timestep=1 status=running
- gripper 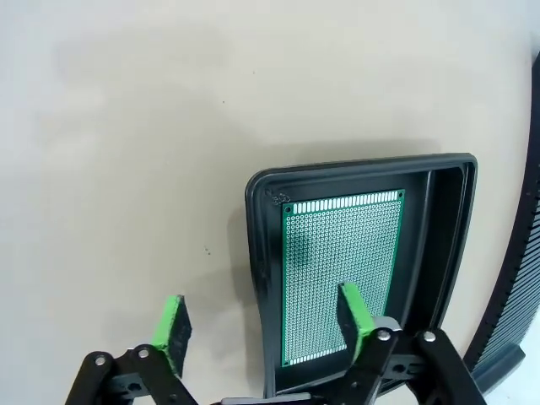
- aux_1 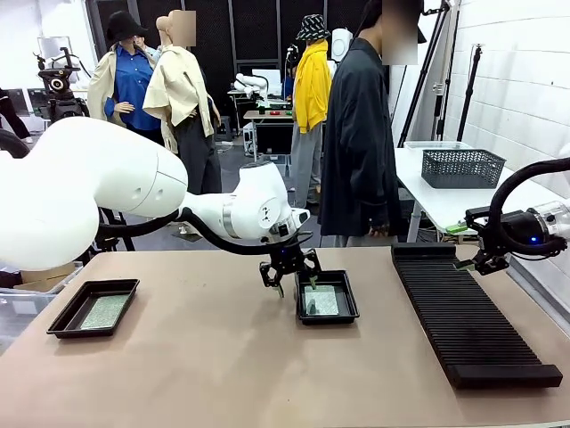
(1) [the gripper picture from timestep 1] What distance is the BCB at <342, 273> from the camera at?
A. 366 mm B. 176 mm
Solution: B
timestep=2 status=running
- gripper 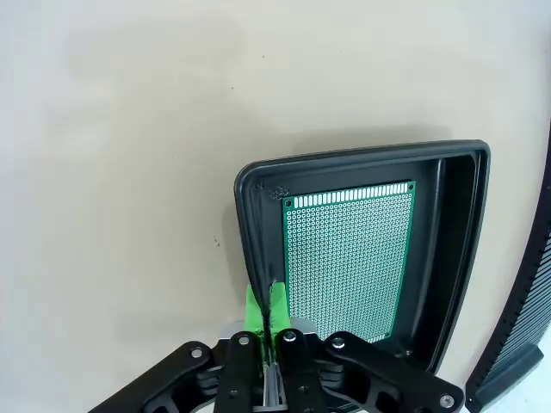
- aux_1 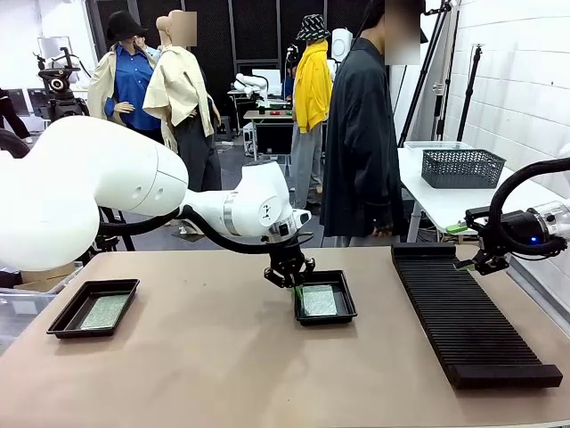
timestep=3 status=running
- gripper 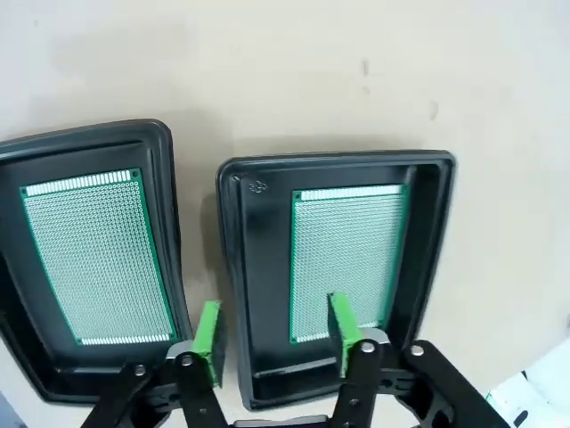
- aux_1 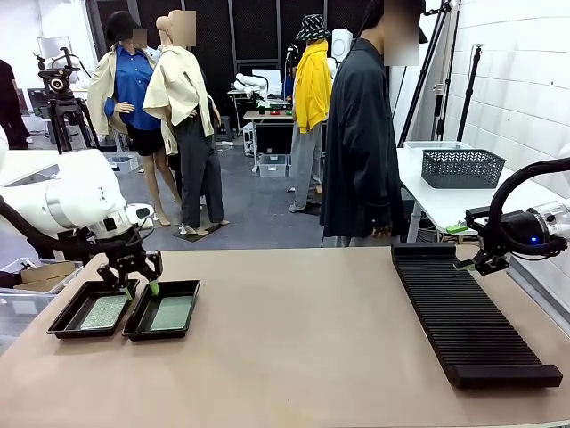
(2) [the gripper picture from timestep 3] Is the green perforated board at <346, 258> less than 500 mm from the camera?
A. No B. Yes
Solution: B
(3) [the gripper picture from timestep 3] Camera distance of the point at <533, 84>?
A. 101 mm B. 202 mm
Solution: B
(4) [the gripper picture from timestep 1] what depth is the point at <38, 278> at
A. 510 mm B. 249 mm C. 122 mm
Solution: C
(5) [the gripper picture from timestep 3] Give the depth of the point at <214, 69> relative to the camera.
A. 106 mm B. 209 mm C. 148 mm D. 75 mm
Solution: C
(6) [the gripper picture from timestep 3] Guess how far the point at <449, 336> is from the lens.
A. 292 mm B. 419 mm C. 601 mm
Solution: A
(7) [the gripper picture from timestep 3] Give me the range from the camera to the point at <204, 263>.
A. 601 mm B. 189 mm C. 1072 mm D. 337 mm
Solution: B
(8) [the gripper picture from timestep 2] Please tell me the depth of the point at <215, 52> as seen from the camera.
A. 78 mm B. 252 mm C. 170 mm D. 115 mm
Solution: D
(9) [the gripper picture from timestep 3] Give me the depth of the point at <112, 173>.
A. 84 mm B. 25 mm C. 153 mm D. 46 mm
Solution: C
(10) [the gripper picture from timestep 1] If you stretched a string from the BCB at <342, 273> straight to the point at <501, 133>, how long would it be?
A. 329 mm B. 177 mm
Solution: B
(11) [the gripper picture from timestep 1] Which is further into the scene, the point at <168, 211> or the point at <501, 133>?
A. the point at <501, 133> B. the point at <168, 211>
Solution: A
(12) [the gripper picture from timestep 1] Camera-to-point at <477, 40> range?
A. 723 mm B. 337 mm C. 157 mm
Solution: C
